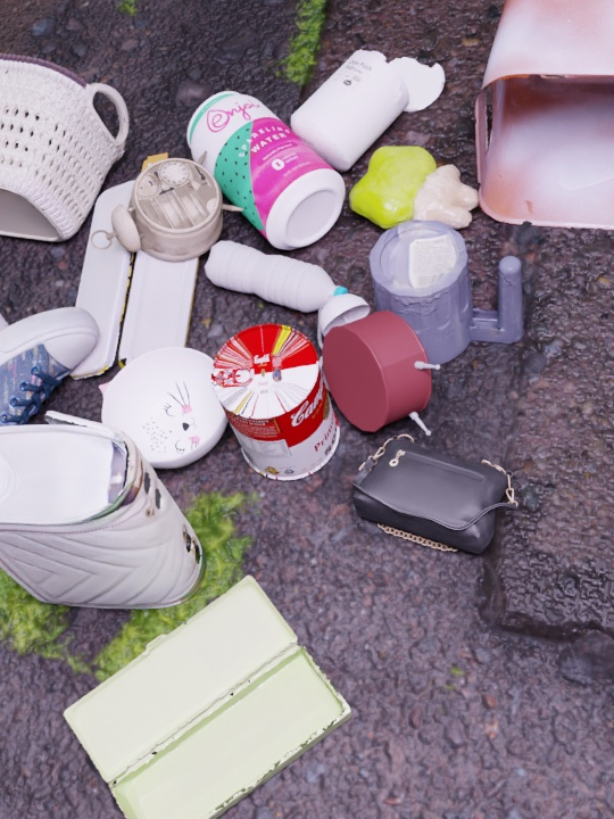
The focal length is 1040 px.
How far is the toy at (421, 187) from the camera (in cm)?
97.3
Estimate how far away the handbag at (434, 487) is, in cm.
82.7
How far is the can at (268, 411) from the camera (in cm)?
86.4
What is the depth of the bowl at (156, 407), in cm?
92.6
